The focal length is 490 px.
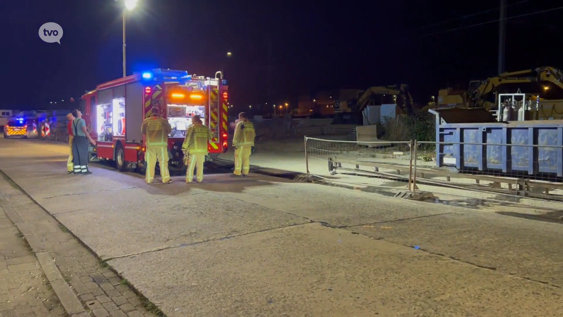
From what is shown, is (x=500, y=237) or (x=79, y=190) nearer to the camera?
(x=500, y=237)

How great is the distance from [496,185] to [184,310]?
7057mm

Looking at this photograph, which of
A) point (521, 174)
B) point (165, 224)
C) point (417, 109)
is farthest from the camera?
point (417, 109)

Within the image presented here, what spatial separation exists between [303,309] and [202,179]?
8.46 m

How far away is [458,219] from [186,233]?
159 inches

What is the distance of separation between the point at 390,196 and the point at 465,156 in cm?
190

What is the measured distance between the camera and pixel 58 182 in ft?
40.7

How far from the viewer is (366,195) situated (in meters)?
9.75

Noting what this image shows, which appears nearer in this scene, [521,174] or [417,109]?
[521,174]

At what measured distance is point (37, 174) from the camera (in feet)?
46.8

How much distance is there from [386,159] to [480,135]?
22.1ft

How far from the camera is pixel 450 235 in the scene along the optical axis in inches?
251

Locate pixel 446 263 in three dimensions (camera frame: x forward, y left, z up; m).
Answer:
(5.18, -1.75, -1.12)

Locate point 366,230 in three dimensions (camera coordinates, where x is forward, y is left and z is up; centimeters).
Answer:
(671, -118, -100)

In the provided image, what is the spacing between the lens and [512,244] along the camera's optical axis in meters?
5.88

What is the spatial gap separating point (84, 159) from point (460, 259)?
1180 centimetres

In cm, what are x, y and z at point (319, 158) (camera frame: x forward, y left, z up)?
(1492, -116, -1)

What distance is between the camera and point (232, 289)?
464 cm

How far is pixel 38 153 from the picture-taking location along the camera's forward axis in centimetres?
2359

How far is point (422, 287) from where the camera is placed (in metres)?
4.51

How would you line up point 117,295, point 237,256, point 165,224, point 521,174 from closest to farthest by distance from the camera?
point 117,295 < point 237,256 < point 165,224 < point 521,174

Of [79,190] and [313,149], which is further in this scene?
[313,149]

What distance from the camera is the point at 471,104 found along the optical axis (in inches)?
882
